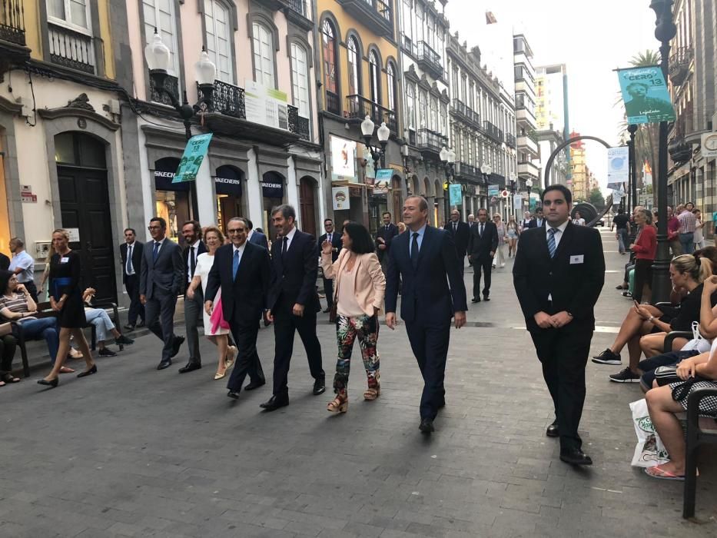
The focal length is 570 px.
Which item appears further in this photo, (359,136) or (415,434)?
(359,136)

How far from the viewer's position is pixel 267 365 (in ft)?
24.1

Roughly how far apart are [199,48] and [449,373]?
518 inches

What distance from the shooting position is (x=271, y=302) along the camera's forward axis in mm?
5684

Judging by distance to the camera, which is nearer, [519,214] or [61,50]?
[61,50]

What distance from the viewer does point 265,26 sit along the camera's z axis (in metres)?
19.0

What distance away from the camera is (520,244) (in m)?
4.33

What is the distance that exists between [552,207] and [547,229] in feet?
0.64

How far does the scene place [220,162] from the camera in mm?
16500

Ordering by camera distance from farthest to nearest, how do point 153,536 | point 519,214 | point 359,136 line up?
point 519,214 > point 359,136 > point 153,536

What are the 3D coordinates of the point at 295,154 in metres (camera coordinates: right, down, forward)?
(-2.24, -4.08, 20.33)

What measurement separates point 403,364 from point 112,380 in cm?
353

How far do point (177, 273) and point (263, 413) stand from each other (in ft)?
9.98

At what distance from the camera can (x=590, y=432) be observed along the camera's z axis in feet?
14.8

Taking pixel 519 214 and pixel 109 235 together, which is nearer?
pixel 109 235

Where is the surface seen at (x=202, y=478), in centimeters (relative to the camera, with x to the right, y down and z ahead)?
(-109, 146, 400)

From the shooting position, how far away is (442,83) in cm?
3853

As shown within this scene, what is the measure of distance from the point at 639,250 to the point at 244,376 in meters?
7.82

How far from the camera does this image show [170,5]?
1496 centimetres

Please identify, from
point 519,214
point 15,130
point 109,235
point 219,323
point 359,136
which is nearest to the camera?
point 219,323

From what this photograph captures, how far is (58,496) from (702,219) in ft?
97.4

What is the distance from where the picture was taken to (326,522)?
10.9ft

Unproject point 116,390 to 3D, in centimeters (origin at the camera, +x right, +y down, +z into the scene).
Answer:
(-274, 138, 648)
